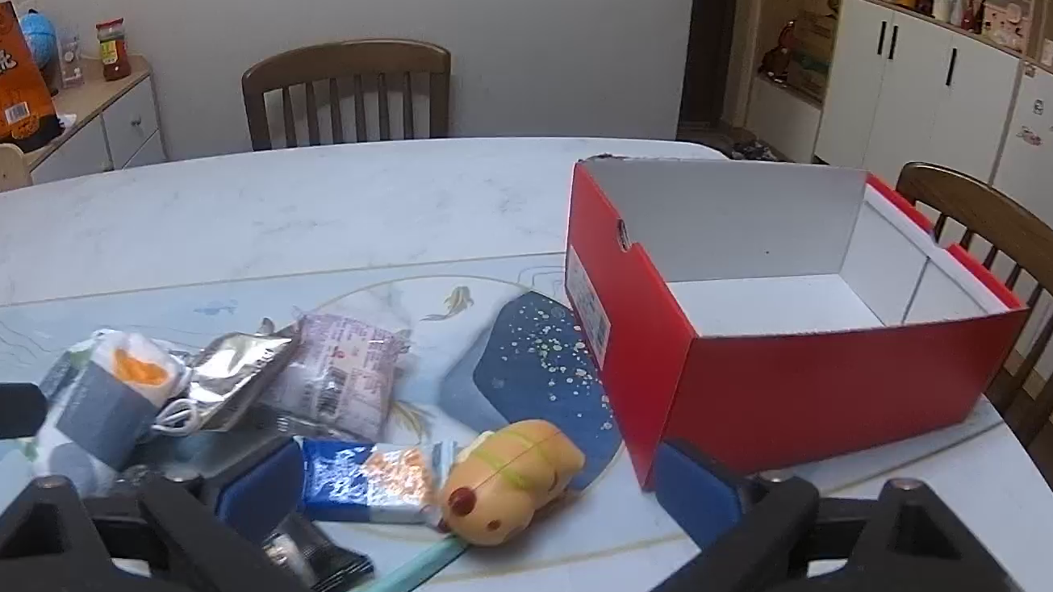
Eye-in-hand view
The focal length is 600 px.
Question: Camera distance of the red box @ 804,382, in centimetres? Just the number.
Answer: 27.5

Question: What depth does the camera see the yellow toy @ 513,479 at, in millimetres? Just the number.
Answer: 267

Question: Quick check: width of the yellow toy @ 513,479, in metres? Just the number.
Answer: 0.046

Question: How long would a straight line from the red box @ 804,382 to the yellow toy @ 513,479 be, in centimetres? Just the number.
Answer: 15.6

